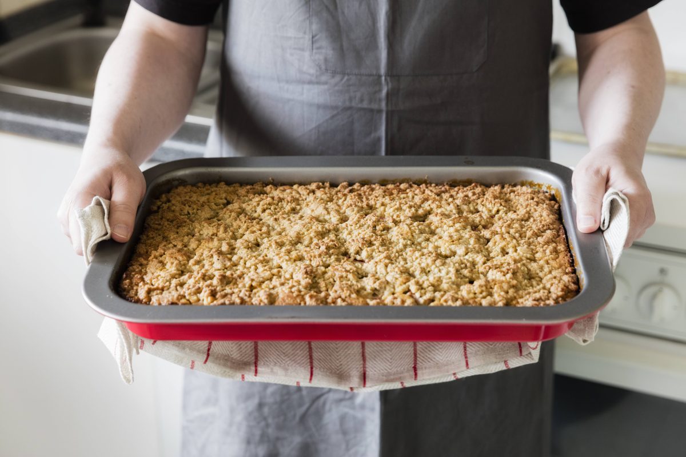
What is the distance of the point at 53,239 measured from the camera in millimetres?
1259

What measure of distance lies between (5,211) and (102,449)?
0.57 m

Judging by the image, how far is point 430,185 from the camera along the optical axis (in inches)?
32.1

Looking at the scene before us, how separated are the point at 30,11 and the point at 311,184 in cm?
127

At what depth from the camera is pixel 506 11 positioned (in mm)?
857

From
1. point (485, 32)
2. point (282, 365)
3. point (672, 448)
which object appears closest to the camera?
point (282, 365)

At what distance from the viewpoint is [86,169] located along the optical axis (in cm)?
72

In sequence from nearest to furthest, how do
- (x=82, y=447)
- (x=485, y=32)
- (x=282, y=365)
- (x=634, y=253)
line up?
(x=282, y=365), (x=485, y=32), (x=634, y=253), (x=82, y=447)

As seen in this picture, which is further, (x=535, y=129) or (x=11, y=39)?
(x=11, y=39)

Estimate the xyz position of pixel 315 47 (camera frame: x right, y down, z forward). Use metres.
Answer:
(-0.04, -0.24, 0.85)

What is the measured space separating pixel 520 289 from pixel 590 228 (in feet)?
0.33

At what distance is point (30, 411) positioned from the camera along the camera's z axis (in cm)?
145

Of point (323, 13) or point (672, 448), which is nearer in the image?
point (323, 13)

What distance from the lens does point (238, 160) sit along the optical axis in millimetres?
831

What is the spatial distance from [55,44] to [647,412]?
162 centimetres

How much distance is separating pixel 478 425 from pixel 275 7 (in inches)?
27.8

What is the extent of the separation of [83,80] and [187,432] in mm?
1058

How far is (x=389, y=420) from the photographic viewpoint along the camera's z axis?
93 centimetres

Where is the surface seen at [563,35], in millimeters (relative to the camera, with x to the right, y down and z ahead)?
(514, -450, 1502)

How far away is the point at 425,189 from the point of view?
2.65ft

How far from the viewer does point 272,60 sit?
2.91ft

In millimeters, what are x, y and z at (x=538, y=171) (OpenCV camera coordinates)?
(243, -71, 803)
